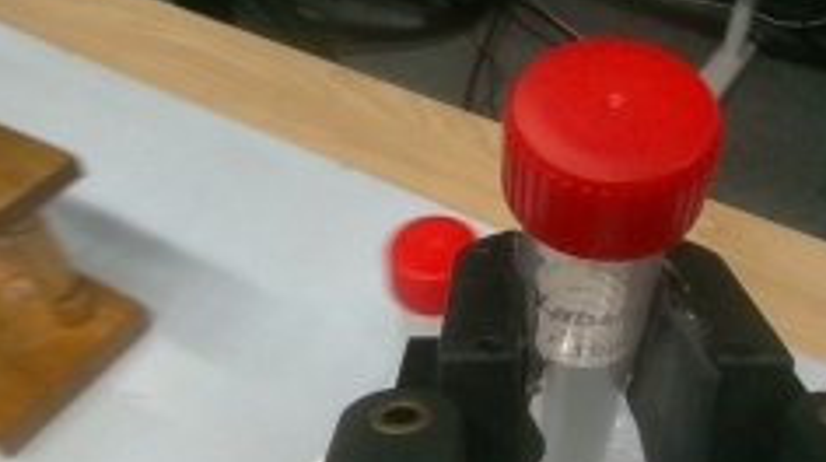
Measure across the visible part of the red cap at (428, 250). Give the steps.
Actual size ≈ 2.0 cm
Opposite edges: (406, 304), (443, 217)
Size in pixels = √((443 − 406)² + (304 − 217)²) = 95 px
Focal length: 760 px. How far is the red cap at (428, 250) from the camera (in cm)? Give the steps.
Depth = focal length × actual size ÷ size in pixels = 760 × 2.0 ÷ 95 = 16.0 cm
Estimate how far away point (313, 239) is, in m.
0.34
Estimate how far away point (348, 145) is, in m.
0.42
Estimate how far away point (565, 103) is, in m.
0.06
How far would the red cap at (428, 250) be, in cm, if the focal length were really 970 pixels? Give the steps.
Depth = focal length × actual size ÷ size in pixels = 970 × 2.0 ÷ 95 = 20.4 cm
